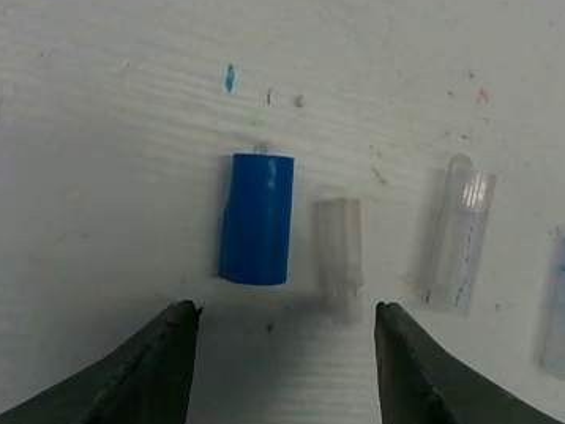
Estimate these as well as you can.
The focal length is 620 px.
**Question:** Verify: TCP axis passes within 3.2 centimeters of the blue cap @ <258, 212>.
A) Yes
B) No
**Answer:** A

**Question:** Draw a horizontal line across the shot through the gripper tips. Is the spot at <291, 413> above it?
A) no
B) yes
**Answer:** A

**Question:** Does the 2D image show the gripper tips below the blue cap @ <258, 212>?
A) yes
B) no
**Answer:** A

